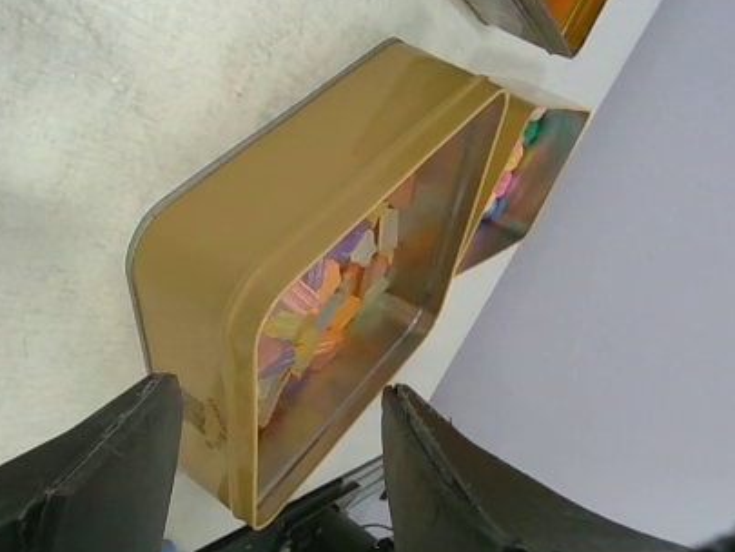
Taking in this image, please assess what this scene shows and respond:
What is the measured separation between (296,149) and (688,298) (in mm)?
759

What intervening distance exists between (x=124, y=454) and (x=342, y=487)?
68.7cm

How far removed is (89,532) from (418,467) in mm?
47

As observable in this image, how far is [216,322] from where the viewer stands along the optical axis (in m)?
0.231

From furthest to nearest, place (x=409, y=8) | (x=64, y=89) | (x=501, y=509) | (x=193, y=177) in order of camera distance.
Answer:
(x=409, y=8) → (x=193, y=177) → (x=64, y=89) → (x=501, y=509)

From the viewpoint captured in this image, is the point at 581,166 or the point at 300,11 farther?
the point at 581,166

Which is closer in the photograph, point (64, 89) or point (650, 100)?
point (64, 89)

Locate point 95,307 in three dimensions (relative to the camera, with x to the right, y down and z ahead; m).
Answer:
(-0.095, 0.011, 0.241)

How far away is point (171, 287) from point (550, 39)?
240 millimetres

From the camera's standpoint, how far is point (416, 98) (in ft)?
0.993

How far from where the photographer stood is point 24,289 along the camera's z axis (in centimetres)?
20.7

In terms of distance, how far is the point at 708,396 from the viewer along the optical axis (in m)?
0.889

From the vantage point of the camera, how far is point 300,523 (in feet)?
2.159

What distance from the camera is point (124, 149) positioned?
0.216m

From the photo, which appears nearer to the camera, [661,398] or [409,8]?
[409,8]

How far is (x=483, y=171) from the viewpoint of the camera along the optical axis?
14.44 inches

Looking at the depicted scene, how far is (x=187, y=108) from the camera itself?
0.765 ft

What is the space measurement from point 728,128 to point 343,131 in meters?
0.768

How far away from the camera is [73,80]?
0.186 metres

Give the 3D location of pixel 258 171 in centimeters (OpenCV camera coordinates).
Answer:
(-4.0, -3.8, 26.1)

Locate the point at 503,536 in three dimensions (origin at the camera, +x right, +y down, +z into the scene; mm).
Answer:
(13, 25, 70)

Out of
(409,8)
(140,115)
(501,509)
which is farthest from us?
(409,8)

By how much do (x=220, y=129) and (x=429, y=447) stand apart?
0.179 metres
